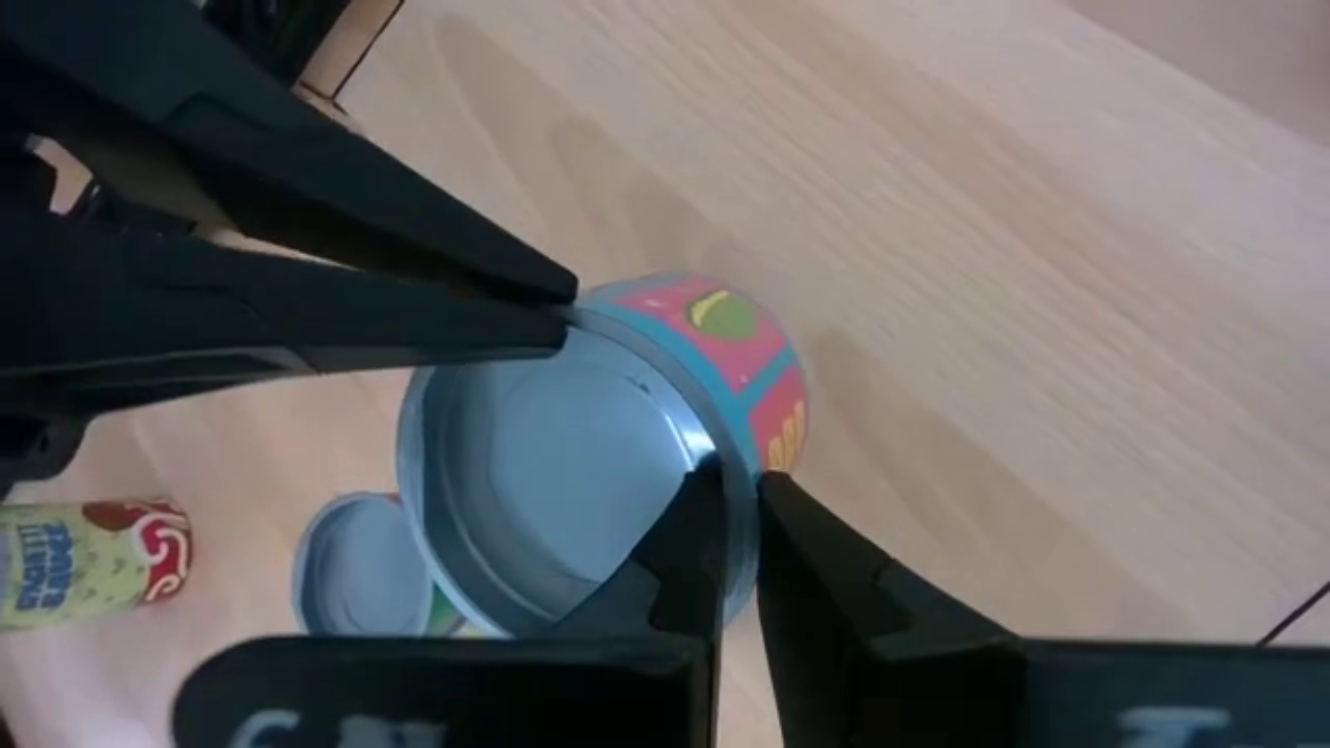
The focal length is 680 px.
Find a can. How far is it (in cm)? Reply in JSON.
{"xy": [94, 557], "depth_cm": 34.1}
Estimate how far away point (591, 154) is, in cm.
27.2
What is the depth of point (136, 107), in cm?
7.6
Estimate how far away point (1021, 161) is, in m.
0.215
